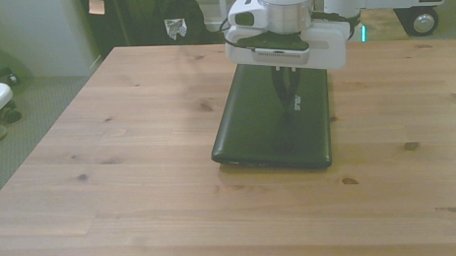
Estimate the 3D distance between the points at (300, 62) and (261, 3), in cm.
12.3
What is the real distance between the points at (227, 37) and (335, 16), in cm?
17.5
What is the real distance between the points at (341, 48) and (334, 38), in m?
0.021
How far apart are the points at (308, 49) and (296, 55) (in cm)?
2.3
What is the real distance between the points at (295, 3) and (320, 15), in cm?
5.5
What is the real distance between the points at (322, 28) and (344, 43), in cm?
4.3
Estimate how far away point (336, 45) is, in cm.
60.6
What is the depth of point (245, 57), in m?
0.643
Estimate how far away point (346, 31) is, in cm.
60.6
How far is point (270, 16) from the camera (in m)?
0.568
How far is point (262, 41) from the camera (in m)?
0.625
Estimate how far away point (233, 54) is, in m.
0.643
